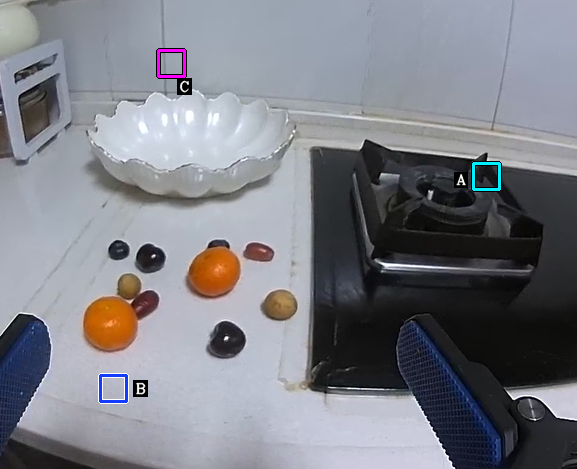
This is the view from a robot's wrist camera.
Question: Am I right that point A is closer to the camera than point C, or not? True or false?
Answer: true

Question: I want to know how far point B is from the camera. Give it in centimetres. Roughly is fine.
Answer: 29 cm

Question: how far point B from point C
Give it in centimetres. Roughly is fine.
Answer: 56 cm

